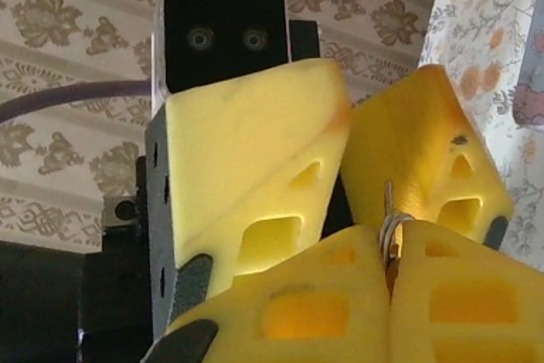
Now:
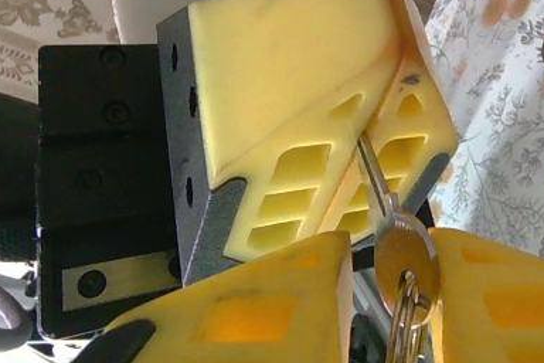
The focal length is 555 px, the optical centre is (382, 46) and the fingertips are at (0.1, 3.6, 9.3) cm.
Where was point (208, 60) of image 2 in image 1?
[179, 146]
